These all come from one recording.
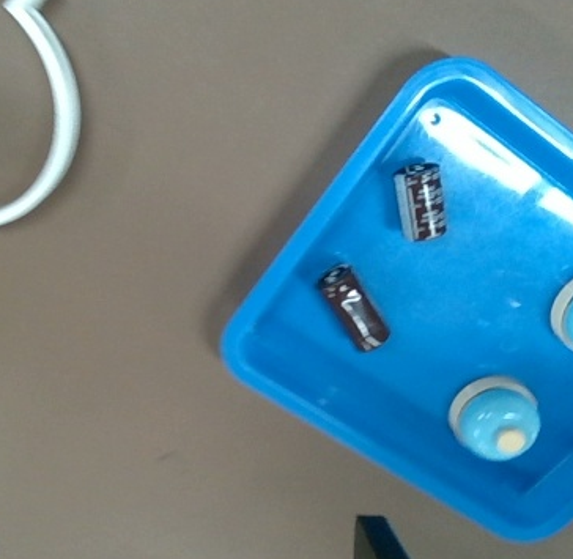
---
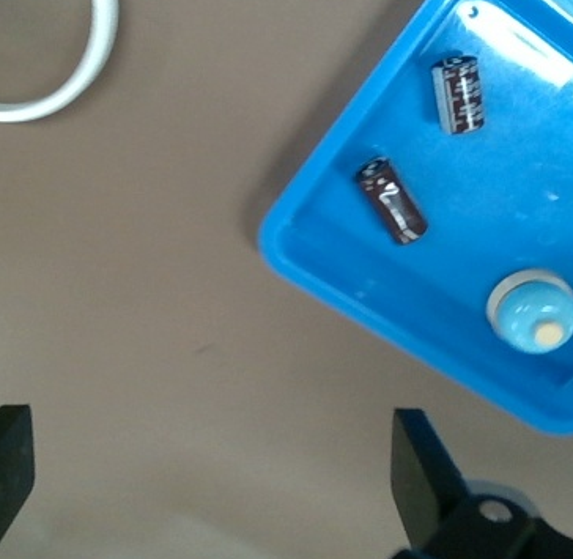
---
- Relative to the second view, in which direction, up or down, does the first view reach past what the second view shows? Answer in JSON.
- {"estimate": "up"}
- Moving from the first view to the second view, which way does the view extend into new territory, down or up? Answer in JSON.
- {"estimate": "down"}
